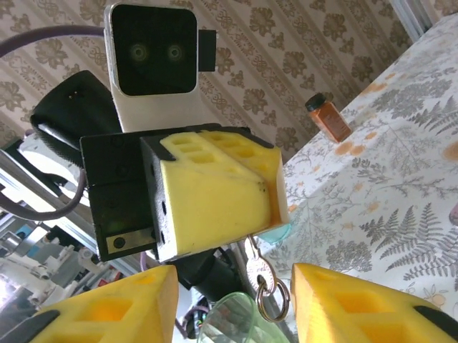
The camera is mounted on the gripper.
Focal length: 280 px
Query: How far apart sideways are the gripper tips and the key at (256, 269), and in what direction? [millimeters] Roughly is fine.
Result: right: 8
Query: What's the along-axis gap between the gripper tips and the key at (256, 269)? [millimeters] Roughly is fine.
Result: 7
